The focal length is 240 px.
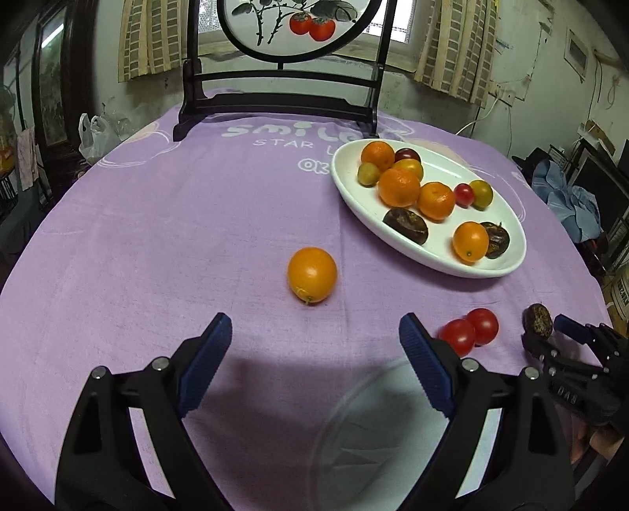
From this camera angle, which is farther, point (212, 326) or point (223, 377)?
point (223, 377)

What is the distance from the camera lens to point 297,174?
0.272 meters

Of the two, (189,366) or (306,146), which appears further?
(306,146)

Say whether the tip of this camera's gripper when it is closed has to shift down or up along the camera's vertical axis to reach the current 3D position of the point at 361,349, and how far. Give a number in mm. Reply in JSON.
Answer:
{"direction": "down", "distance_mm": 31}

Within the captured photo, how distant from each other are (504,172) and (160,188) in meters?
0.621

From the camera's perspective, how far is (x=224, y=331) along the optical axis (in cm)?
10.1

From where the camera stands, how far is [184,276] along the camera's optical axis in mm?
167

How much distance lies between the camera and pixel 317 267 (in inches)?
6.16

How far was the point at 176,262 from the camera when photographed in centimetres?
17.4

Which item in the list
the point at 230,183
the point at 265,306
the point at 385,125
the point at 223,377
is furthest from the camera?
the point at 385,125

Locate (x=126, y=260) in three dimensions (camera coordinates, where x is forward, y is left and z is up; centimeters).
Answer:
(16.6, 16.5, -0.9)

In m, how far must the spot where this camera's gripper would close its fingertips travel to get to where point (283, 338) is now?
0.034

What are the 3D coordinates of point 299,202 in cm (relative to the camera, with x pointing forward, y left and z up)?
(23.9, 1.5, 4.8)

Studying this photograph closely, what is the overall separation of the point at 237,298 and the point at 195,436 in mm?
101

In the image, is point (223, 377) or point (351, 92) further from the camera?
point (351, 92)

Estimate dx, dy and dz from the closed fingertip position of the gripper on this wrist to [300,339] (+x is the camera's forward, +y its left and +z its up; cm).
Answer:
(1.8, 0.8, -2.4)

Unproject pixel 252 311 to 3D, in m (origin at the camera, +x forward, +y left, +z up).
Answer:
(0.158, 0.042, -0.042)

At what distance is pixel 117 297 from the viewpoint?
0.142m

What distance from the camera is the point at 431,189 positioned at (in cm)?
23.0

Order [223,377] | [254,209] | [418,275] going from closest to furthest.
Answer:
[223,377], [418,275], [254,209]

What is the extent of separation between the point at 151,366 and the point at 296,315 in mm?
107

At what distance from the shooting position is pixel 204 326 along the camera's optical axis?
144 mm

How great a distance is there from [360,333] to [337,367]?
0.029 meters

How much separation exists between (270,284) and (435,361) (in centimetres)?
12.7

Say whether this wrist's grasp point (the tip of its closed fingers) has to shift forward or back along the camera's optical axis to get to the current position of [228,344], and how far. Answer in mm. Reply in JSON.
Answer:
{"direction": "back", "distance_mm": 25}

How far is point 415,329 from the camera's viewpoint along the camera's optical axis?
0.313ft

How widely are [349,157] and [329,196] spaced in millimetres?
72
